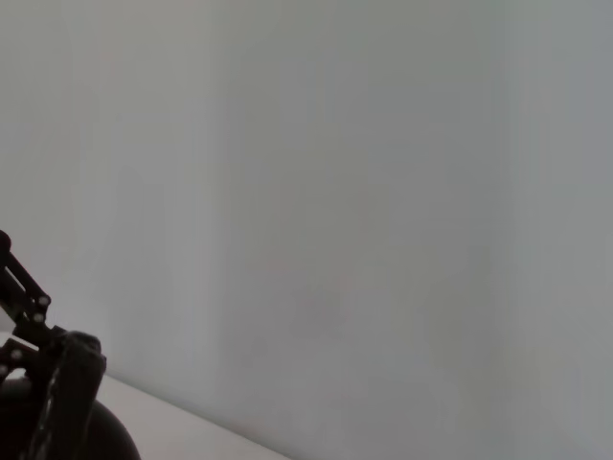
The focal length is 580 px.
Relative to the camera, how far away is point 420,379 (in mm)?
420

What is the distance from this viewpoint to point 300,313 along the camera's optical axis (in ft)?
1.588

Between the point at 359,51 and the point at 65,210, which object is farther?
the point at 65,210

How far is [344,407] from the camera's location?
0.468 m

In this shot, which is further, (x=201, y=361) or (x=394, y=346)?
(x=201, y=361)

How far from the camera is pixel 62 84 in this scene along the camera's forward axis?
0.654 metres

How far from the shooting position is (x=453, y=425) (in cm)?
40.8

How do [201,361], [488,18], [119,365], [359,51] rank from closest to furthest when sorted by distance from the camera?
[488,18]
[359,51]
[201,361]
[119,365]

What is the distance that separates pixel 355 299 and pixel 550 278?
146 mm

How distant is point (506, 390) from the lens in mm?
381

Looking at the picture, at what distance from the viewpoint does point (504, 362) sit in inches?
14.93

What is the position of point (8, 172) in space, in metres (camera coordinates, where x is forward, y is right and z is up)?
(0.764, -0.397, 0.076)

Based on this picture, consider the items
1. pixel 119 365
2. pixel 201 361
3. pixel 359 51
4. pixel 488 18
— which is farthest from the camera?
pixel 119 365

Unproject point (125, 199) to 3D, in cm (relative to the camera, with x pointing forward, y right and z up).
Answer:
(61.5, -19.7, 3.3)

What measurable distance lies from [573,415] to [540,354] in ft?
0.132

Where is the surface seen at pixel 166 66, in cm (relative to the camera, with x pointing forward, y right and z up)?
(54.2, -13.6, 15.3)

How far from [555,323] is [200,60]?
0.357m

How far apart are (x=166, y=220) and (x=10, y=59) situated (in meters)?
0.327

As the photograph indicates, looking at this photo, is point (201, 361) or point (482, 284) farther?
point (201, 361)

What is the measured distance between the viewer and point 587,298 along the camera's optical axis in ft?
1.125

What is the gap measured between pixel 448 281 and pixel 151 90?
342 millimetres

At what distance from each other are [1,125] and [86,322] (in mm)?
277

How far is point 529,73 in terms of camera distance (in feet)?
1.135
